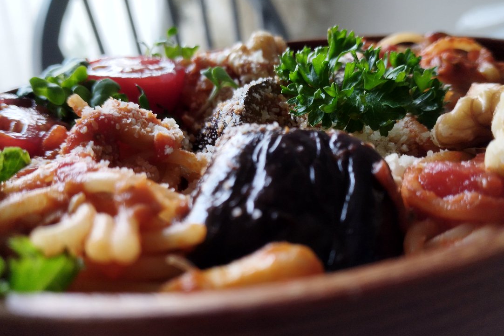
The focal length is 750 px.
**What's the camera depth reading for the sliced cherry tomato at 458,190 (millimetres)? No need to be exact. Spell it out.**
one hundred fifty-seven millimetres

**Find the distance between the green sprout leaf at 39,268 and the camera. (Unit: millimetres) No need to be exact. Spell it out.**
one hundred eighteen millimetres

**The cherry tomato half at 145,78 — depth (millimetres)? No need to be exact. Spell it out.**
two hundred sixteen millimetres

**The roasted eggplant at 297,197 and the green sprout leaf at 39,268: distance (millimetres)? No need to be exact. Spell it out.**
forty-eight millimetres

